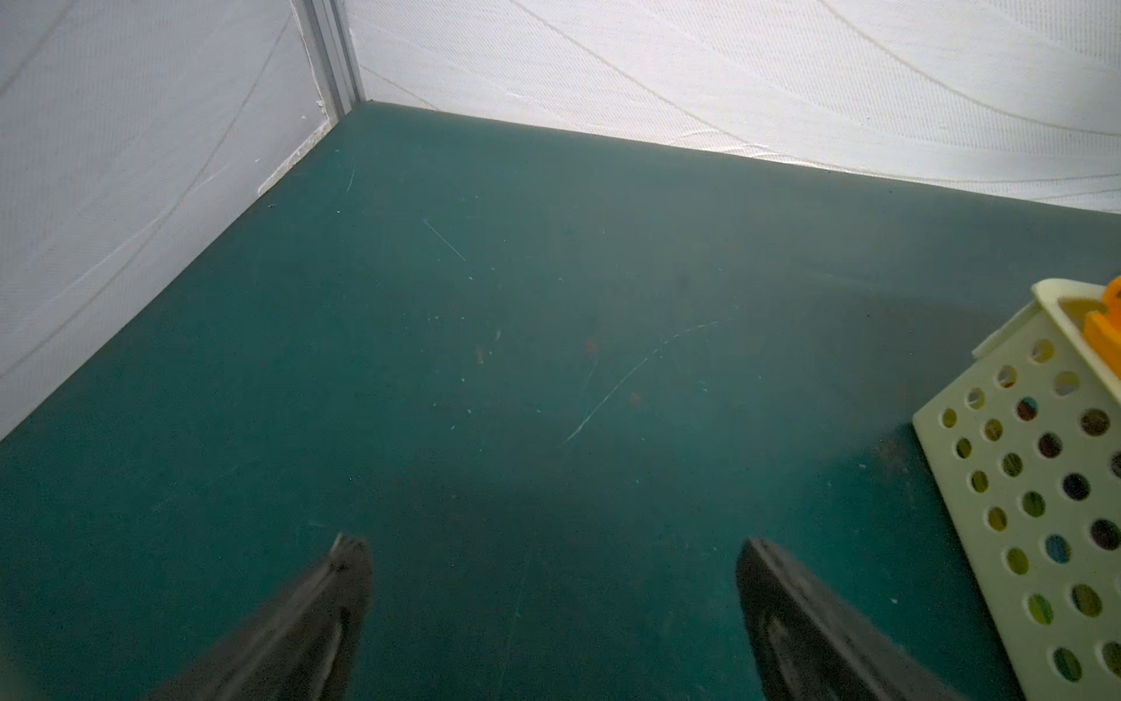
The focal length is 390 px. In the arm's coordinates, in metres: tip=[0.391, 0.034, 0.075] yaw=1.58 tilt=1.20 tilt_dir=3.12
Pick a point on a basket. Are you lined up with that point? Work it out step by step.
Basket: at (1017, 431)
Where the gripper would land, going straight down: (540, 612)
Gap right in the picture ≈ 0.181 m
Gap up in the picture ≈ 0.048 m
Picture right, in the arm's axes = (cos(yaw), sin(yaw)) = (cos(1.58), sin(1.58)) = (-0.009, 1.000)
Picture up, in the arm's axes = (-sin(yaw), cos(yaw)) = (-1.000, -0.009)
Move = gap right × picture right + gap up × picture up = 0.181 × (-0.009, 1.000) + 0.048 × (-1.000, -0.009) = (-0.050, 0.181) m
Goal = tip + move = (0.391, 0.034) + (-0.050, 0.181) = (0.341, 0.215) m
Distance to move = √((-0.050)² + 0.181²) = 0.188 m
Lined up (within 0.02 m)? 0.188 ≥ 0.02, so no
